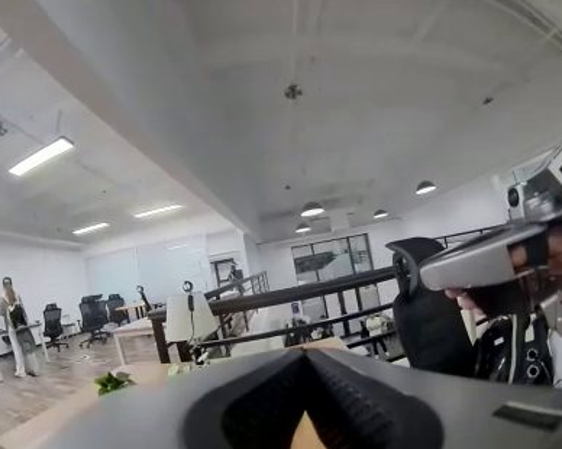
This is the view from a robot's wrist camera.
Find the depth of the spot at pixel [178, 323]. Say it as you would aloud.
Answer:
seventy centimetres
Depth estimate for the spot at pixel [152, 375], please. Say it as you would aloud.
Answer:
seventy-seven centimetres
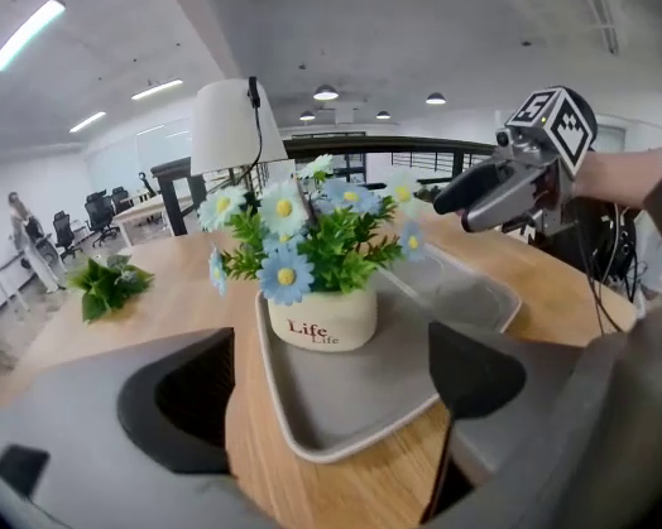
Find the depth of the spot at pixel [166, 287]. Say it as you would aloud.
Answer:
thirty-two centimetres
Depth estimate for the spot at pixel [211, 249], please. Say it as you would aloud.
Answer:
forty-five centimetres
